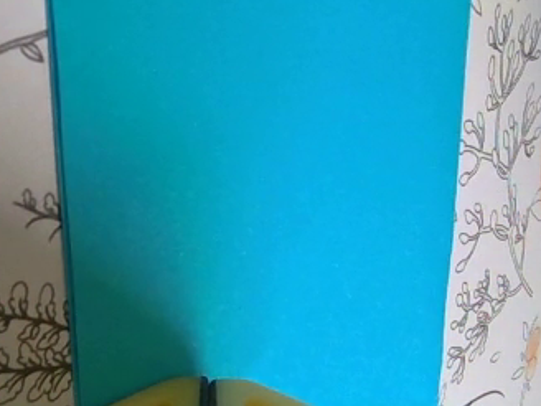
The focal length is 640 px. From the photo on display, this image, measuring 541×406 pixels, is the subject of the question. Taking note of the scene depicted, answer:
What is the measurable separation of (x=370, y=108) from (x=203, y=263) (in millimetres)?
44

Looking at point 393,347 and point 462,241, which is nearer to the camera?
point 393,347

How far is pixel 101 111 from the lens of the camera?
2.81 inches

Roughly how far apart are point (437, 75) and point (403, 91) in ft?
0.046

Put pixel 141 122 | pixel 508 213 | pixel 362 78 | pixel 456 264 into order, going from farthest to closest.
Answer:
pixel 508 213 > pixel 456 264 > pixel 362 78 > pixel 141 122

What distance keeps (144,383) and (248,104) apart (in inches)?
1.60

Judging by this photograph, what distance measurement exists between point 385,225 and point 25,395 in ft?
0.250

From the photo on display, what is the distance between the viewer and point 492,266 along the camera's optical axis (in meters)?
0.183

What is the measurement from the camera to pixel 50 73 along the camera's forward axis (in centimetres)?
6.6

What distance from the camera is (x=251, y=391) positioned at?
0.086m

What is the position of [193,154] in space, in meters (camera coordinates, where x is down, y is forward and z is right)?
(-0.006, 0.084, -0.010)

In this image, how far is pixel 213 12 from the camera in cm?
8.1

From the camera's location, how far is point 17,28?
0.062 metres

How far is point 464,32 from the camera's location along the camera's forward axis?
0.454ft

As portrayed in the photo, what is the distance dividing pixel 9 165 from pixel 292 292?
0.056m

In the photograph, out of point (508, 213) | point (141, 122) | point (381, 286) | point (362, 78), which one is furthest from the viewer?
point (508, 213)

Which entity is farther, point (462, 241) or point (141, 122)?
point (462, 241)

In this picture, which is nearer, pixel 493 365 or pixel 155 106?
pixel 155 106

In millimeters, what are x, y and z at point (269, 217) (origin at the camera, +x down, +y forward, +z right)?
(2, 99, 0)

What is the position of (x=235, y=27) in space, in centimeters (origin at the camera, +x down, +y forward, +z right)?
(-2.3, 8.5, -0.5)

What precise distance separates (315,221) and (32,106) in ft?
0.183

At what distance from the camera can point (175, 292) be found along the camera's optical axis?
87 millimetres

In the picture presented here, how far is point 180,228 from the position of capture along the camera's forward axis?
0.085 m
